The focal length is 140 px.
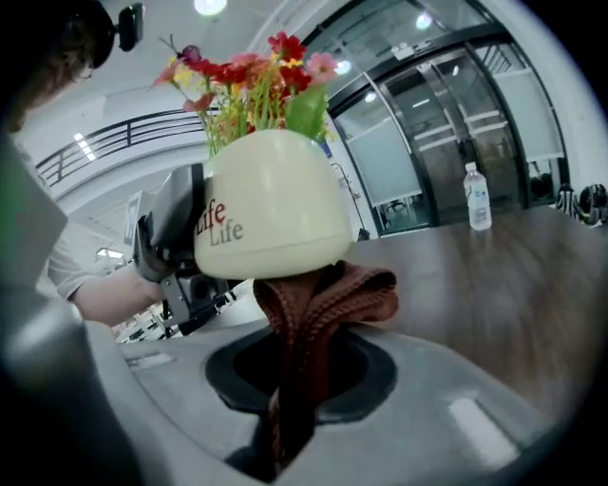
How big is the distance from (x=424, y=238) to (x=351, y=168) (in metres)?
2.258

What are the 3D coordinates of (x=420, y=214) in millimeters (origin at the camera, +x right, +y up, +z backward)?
(1903, 503, -1986)

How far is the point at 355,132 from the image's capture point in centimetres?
202.6

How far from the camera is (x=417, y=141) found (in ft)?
4.889

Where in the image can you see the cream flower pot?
(270,204)

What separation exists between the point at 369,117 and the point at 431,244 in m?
2.582

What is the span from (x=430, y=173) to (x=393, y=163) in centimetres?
58.6

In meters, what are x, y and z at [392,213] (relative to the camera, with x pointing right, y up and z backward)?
(1.579, 0.584, -2.337)

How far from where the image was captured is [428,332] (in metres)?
0.159

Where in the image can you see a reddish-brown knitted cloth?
[317,303]

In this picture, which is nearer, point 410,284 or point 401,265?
point 410,284

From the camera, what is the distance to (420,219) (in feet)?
6.623

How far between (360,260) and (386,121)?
2494 millimetres

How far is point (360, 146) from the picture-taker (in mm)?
2098

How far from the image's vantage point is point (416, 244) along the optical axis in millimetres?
416

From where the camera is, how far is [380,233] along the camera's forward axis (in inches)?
102.05

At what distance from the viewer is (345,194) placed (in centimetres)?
230.5
